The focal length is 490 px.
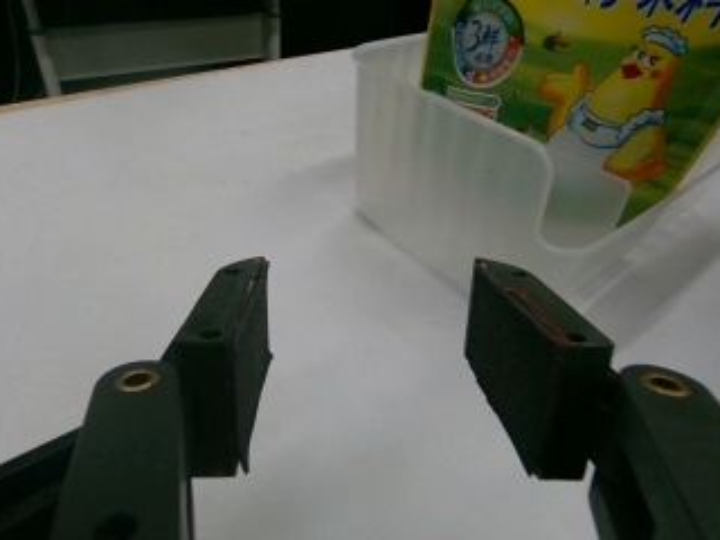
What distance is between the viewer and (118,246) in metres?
0.250

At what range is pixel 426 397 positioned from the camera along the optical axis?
20.3cm

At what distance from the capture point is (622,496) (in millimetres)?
67

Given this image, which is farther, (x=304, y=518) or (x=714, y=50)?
(x=714, y=50)

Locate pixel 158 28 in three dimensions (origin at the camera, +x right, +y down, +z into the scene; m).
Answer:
(-0.659, -0.792, 1.542)

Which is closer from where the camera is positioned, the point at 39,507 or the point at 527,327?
the point at 39,507

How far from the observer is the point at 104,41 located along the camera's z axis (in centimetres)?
146.6

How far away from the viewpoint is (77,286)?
0.224 meters

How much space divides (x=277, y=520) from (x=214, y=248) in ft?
0.476

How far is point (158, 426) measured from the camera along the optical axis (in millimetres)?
59

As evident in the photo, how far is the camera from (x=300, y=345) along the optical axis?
215 mm

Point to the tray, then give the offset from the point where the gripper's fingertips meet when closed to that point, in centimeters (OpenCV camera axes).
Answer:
(442, 190), offset (3.7, -4.4, 11.5)

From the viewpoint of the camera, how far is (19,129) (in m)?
0.332

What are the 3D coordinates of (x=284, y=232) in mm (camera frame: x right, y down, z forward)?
(-43, -21, 275)

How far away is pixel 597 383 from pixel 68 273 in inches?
9.36

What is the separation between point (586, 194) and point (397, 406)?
0.479ft

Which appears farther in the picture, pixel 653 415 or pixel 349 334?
pixel 349 334

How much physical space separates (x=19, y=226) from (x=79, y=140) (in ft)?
0.336
